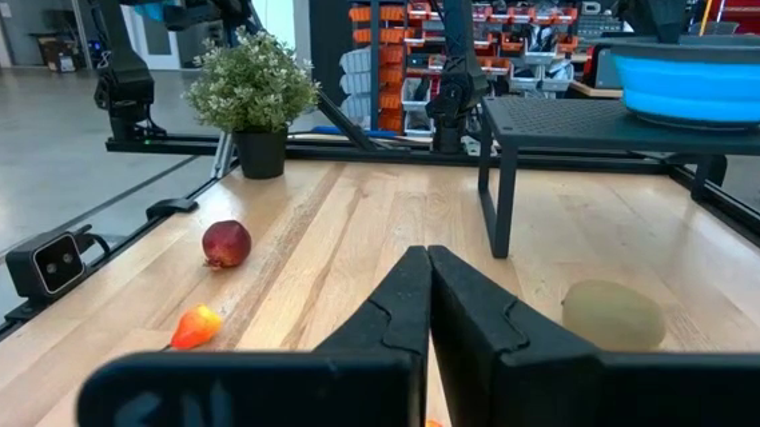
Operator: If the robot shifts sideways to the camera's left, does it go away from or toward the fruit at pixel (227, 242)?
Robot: Toward
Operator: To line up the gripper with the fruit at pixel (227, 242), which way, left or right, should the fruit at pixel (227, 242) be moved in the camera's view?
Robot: Right
